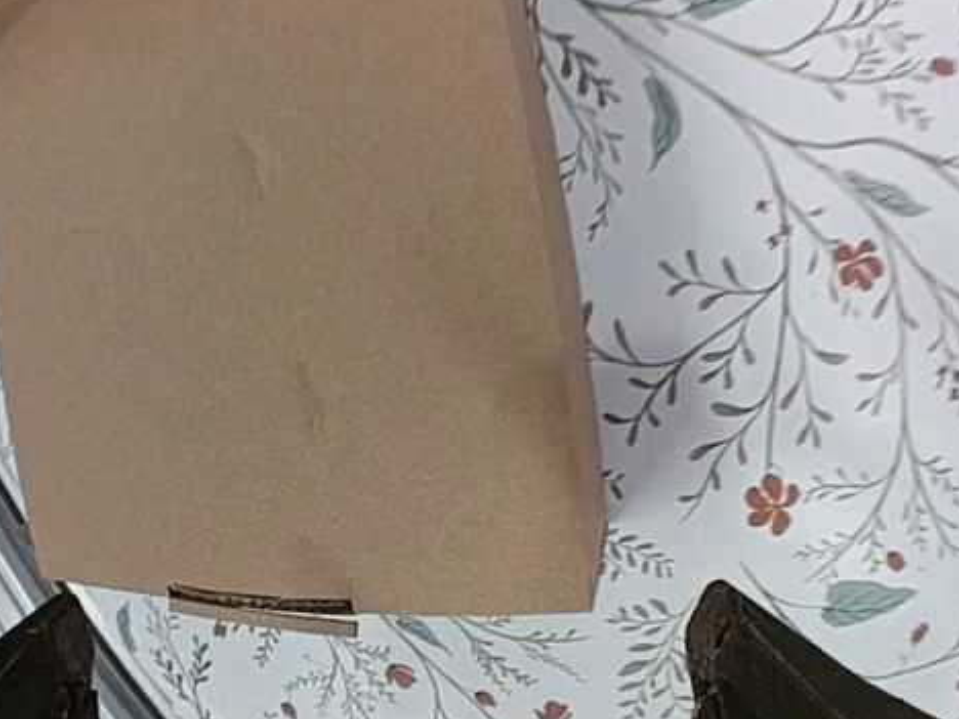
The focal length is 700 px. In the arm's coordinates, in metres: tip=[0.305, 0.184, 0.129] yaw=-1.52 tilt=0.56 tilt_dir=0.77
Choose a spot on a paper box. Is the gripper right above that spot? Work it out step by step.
Paper box: at (289, 328)
Going straight down, the gripper lands at: (494, 506)
Gap right in the picture ≈ -0.050 m
Gap up in the picture ≈ 0.040 m
Picture right, in the arm's axes = (cos(yaw), sin(yaw)) = (cos(-1.52), sin(-1.52)) = (0.051, -0.999)
Picture up, in the arm's axes = (-sin(yaw), cos(yaw)) = (0.999, 0.051)
Move = gap right × picture right + gap up × picture up = -0.050 × (0.051, -0.999) + 0.040 × (0.999, 0.051) = (0.037, 0.052) m
Goal = tip + move = (0.305, 0.184) + (0.037, 0.052) = (0.342, 0.236) m
Distance to move = √(0.037² + 0.052²) = 0.064 m
Lined up (within 0.02 m)? 0.064 ≥ 0.02, so no
